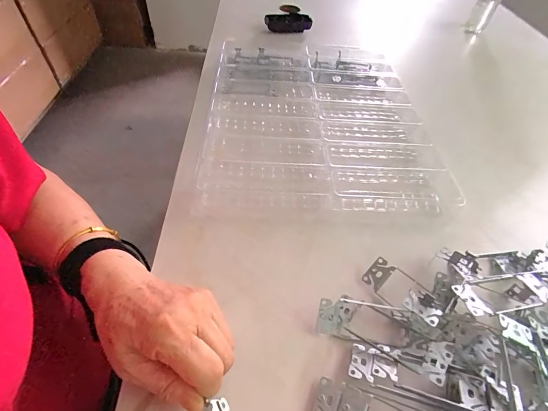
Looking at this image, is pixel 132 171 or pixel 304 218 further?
pixel 132 171

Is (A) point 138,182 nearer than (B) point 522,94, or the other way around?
(B) point 522,94

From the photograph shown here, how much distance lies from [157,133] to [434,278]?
1.642 meters

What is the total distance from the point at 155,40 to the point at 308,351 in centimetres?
226.5

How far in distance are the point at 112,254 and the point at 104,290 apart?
0.132ft

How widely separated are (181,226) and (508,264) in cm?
38.1

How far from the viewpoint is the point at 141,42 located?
1934 mm

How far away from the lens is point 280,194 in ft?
1.308

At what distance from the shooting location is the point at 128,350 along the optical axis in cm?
22.6

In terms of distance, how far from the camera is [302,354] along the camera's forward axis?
281 millimetres

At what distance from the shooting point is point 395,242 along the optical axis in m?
0.372

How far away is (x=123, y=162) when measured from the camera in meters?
1.579

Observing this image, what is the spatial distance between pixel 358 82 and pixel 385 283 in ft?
1.306

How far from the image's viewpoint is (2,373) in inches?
7.12

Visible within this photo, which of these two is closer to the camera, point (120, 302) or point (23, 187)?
point (120, 302)

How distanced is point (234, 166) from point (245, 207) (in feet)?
0.230

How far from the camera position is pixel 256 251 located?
0.350 m

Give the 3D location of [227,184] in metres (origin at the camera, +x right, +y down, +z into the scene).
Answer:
(-0.062, -0.028, 0.410)

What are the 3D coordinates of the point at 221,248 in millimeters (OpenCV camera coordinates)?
(-60, 49, 348)

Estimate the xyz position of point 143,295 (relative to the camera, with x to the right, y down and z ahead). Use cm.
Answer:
(-10.6, 7.3, 24.9)

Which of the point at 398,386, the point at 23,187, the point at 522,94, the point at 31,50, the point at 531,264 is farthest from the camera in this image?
the point at 31,50

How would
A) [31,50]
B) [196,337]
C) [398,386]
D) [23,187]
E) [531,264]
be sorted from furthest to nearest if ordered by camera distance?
[31,50] > [531,264] > [23,187] > [398,386] > [196,337]

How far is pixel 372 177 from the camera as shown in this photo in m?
0.429
